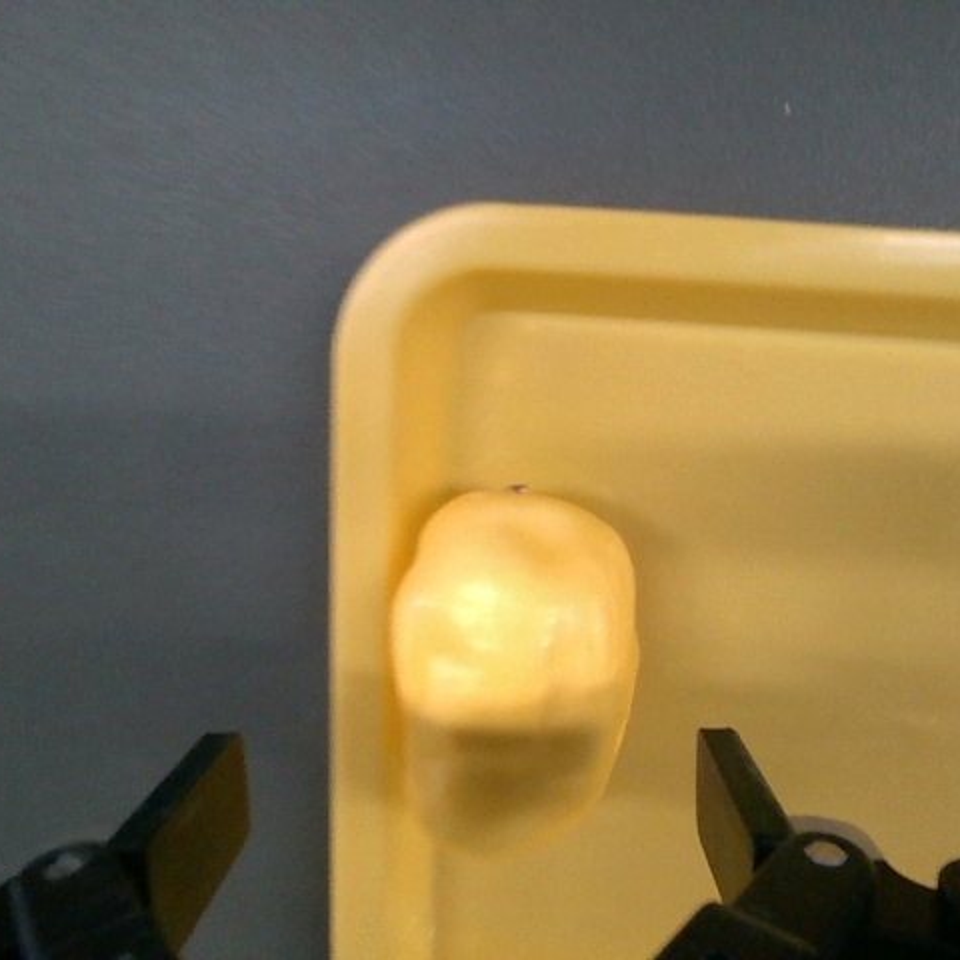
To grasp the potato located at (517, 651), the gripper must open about 60 mm.
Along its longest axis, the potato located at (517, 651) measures 88 mm.
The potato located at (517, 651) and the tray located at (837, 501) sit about 99 mm from each other.
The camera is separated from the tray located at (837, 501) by 212 mm.
